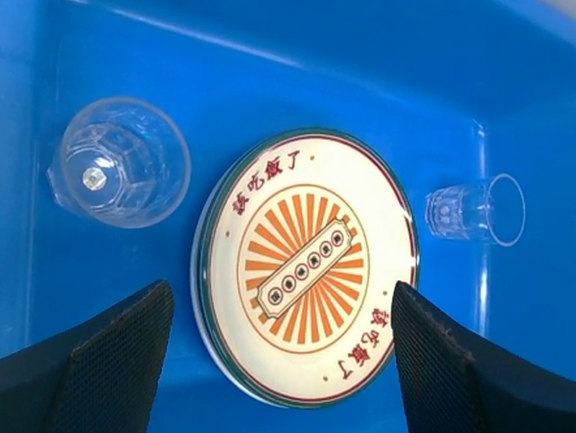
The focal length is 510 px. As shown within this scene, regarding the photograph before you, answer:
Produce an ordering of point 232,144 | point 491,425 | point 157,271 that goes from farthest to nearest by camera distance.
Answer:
point 232,144 → point 157,271 → point 491,425

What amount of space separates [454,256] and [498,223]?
0.214 feet

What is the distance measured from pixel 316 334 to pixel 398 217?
119 mm

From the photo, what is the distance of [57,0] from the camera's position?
0.298 m

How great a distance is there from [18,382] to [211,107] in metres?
0.298

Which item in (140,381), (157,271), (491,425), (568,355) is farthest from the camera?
(568,355)

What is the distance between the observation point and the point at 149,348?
0.124 meters

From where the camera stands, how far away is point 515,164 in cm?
52.2

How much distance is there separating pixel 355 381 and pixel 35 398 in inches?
13.35

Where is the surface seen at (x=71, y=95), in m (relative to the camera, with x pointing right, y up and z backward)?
(-0.126, 0.070, -0.302)

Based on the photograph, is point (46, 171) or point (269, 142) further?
point (269, 142)

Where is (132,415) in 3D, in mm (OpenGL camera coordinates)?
(-35, -44, -113)

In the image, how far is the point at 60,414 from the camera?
0.262ft

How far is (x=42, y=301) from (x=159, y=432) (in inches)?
4.39

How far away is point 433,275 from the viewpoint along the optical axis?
0.493 metres

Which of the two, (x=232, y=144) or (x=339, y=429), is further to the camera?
(x=339, y=429)

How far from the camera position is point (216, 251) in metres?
0.322

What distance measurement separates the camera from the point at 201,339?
0.343m

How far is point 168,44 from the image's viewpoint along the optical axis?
33.9 centimetres

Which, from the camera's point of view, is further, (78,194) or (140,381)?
(78,194)

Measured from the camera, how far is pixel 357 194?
40.2 cm

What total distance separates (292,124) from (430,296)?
221 millimetres

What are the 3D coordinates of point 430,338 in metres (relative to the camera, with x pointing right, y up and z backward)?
(0.029, -0.024, -0.101)
